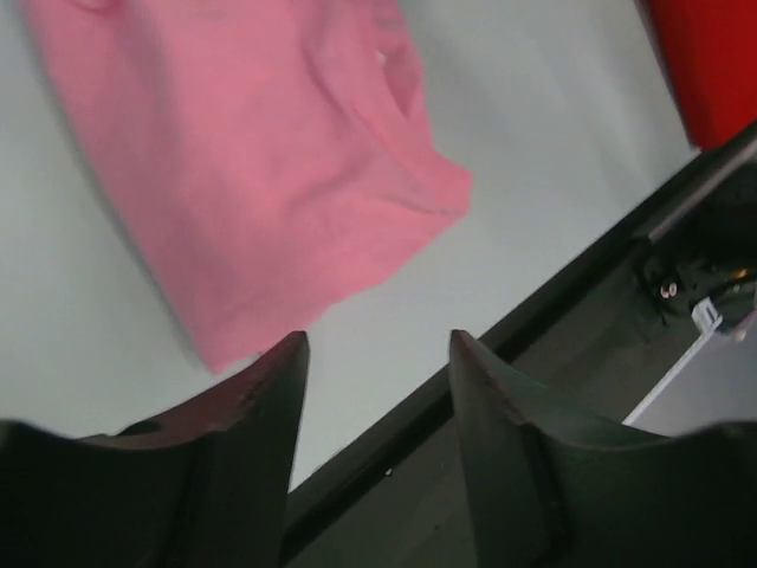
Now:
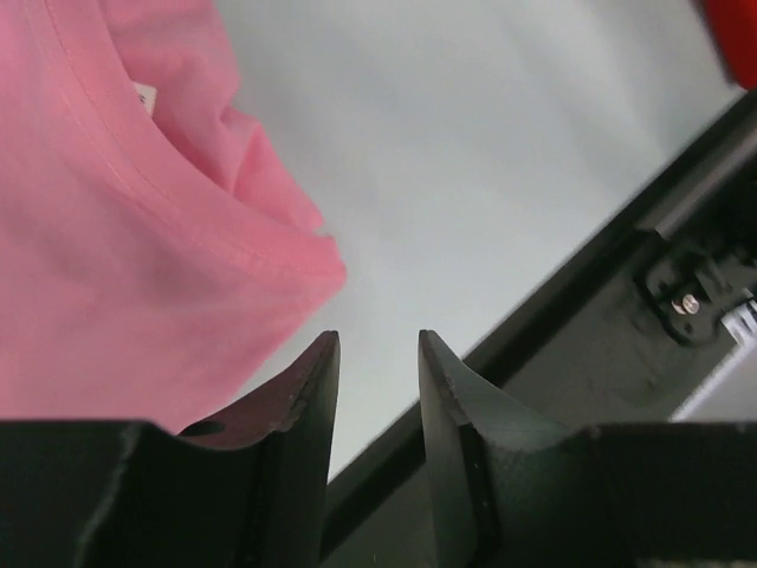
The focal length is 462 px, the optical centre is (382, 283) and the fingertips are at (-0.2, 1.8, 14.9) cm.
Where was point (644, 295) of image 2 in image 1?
[640, 281]
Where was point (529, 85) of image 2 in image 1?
[571, 119]
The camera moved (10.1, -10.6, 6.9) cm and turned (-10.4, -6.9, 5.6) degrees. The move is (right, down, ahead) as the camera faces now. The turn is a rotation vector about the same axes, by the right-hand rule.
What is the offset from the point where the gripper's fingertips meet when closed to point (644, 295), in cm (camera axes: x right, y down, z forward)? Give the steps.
Match in image 1: (640, 281)
Lens distortion: small
Without the rotation = (640, 281) rotated by (10.4, 6.9, -5.6) degrees = (720, 161)
Parallax in y = 161 − 295 = -134 px
Pixels from centre = 161 − 283 = -122 px
Depth = (focal length × move down − pixels from centre × move ahead) / parallax = (462 × (-10.6) − (-122) × 6.9) / (-134) = (-4897.2 − (-841.8)) / (-134) = -4055.4 / (-134) = 30.3 cm
Right of the camera = (x − centre x) × depth / focal length = (644 − 382) × 30.3 / 462 = 17.2 cm
Down from the camera = (y − centre y) × depth / focal length = (295 − 283) × 30.3 / 462 = 0.8 cm
From the fingertips = (right, down, depth) − fingertips = (17.2, 0.8, 30.3) − (-0.2, 1.8, 14.9) = (17.4, -1.0, 15.4) cm
Would closing now pinch that exact spot? no
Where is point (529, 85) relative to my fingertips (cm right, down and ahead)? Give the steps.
Match in image 1: (571, 119)
Lens distortion: small
Without the rotation = (571, 119) rotated by (10.4, 6.9, -5.6) degrees = (637, -21)
Parallax in x = 637 − 529 = 108 px
Pixels from centre = 637 − 382 = 255 px
Depth = (focal length × move right − pixels from centre × move ahead) / parallax = (462 × 10.1 − 255 × 6.9) / 108 = (4666.2 − 1759.5) / 108 = 2906.7 / 108 = 26.9 cm
Right of the camera = (x − centre x) × depth / focal length = (529 − 382) × 26.9 / 462 = 8.6 cm
Down from the camera = (y − centre y) × depth / focal length = (85 − 283) × 26.9 / 462 = -11.5 cm
From the fingertips = (right, down, depth) − fingertips = (8.6, -11.5, 26.9) − (-0.2, 1.8, 14.9) = (8.8, -13.3, 12.0) cm
Would closing now pinch that exact spot? no
